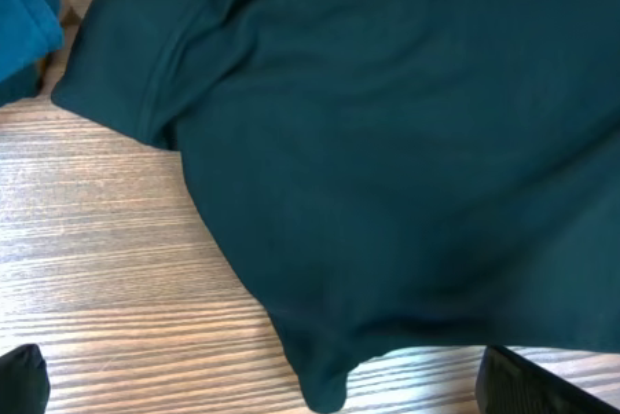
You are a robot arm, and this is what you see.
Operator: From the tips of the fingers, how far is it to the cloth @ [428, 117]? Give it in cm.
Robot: 30.7 cm
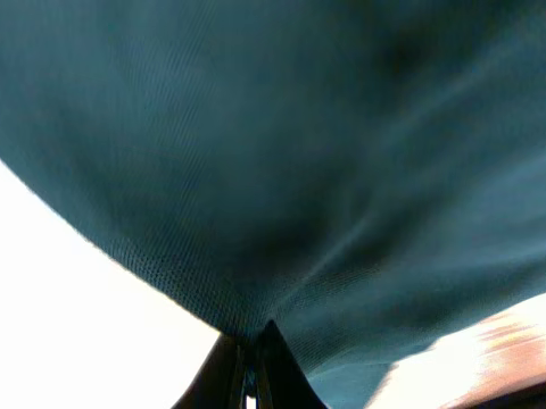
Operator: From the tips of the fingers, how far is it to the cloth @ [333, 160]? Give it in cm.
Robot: 7.3 cm
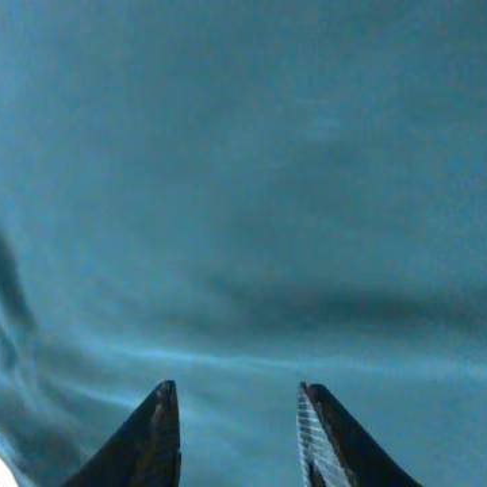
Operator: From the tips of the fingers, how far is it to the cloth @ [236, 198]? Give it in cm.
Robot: 10.4 cm
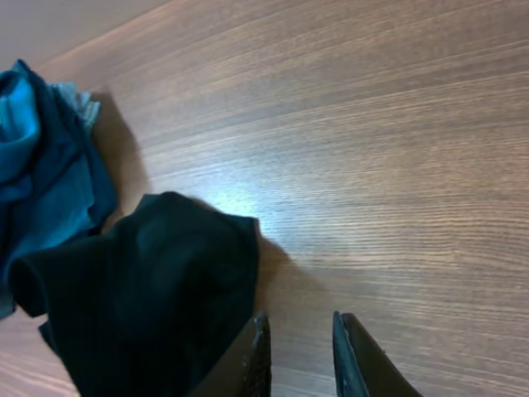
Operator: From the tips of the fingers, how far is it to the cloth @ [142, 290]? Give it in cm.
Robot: 22.3 cm
